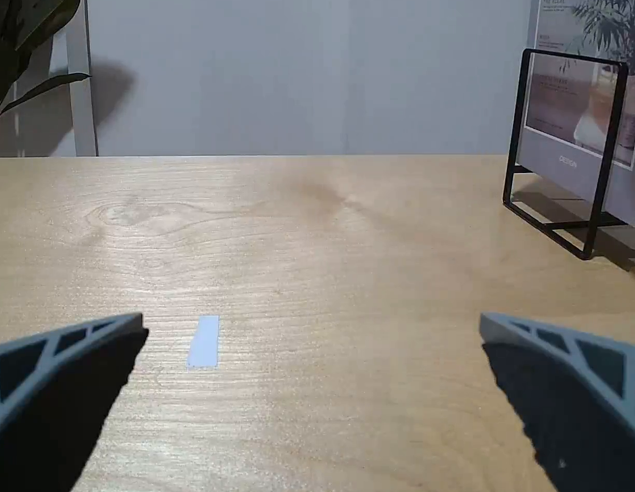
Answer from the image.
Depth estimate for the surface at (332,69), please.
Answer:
1.512 m.
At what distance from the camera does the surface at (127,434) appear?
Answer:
0.206 m.
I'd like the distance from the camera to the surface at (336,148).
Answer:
1.618 m.
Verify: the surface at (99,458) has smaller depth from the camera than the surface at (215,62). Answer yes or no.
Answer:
Yes.
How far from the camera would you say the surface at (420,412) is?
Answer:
0.221 m.
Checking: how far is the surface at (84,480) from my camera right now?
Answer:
0.184 m.
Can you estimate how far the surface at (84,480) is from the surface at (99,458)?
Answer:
0.011 m.
